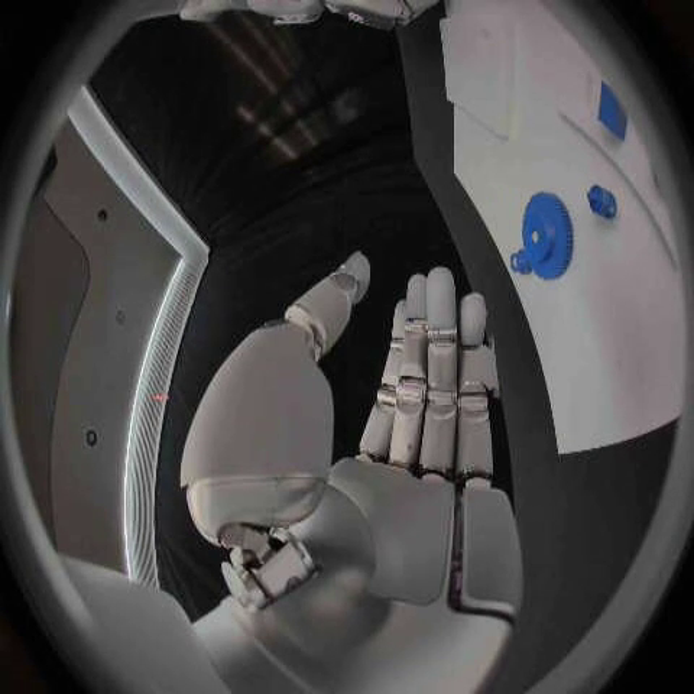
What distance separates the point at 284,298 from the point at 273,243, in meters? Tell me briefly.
The point at 273,243 lies at a distance from the point at 284,298 of about 0.370 m.

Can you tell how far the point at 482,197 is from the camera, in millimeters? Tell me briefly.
The z-distance from the camera to the point at 482,197 is 212 mm.

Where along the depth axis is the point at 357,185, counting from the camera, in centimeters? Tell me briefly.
Looking through the camera, the point at 357,185 is about 94.5 cm away.

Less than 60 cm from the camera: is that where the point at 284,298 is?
No

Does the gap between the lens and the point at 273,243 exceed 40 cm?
Yes

